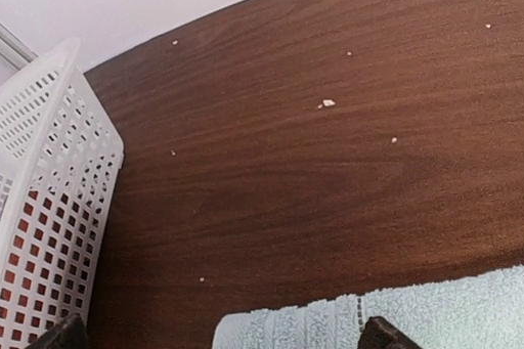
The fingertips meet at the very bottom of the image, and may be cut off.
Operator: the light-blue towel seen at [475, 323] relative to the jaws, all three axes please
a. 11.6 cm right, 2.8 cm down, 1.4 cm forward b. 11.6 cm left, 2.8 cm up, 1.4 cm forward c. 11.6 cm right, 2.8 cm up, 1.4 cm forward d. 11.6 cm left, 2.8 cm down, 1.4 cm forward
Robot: a.
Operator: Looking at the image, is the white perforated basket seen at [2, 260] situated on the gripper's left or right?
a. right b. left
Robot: b.
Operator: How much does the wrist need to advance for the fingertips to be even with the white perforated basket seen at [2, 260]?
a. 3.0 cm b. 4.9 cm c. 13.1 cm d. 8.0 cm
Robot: b.
